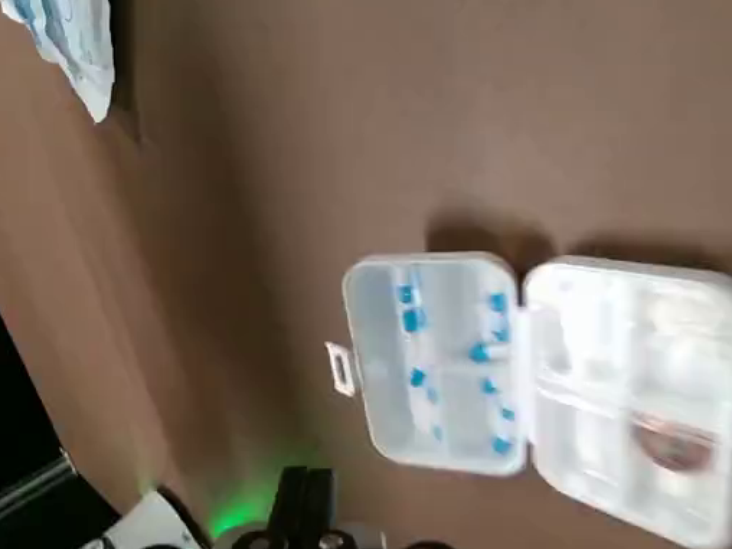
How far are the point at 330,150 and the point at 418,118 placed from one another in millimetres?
60

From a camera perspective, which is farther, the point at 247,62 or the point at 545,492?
the point at 247,62

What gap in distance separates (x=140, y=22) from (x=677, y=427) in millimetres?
374

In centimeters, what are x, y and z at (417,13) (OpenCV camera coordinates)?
(2.0, -10.4, 22.7)

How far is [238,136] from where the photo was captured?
1.104 ft

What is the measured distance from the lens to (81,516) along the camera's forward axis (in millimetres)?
1175

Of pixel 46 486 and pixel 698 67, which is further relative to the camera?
pixel 46 486

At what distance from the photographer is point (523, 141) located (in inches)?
8.54

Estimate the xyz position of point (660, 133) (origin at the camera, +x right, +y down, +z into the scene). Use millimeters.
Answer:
(95, -45, 185)

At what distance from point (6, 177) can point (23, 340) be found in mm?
471

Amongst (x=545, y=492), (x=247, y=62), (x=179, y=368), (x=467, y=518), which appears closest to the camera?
(x=545, y=492)

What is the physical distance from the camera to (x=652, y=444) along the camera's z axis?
0.698 feet

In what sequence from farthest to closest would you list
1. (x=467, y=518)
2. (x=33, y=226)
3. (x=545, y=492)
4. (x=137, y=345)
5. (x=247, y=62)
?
(x=33, y=226) → (x=137, y=345) → (x=467, y=518) → (x=247, y=62) → (x=545, y=492)

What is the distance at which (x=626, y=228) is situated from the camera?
20.3 cm

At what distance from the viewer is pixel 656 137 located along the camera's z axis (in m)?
0.19

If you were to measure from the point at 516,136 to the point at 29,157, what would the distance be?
587 millimetres

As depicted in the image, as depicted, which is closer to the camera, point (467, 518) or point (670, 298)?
point (670, 298)

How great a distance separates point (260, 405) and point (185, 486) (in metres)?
0.32

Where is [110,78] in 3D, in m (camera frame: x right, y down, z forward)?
(-0.182, -0.139, 0.394)

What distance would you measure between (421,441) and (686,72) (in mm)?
194

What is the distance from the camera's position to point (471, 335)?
24.8cm

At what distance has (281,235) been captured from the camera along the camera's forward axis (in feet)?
1.13

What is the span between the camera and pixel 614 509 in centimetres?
23.0
